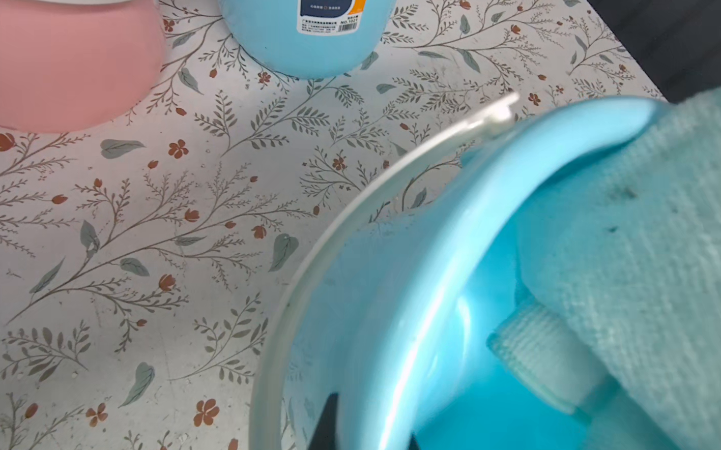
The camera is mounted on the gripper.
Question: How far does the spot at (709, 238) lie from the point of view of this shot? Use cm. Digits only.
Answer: 7.4

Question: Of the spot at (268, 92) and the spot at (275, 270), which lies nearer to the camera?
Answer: spot at (275, 270)

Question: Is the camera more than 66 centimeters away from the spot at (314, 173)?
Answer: No

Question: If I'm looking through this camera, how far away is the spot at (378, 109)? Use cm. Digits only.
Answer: 35.9

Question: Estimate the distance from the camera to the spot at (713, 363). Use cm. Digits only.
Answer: 7.7

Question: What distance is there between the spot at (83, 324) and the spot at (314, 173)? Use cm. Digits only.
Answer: 20.4

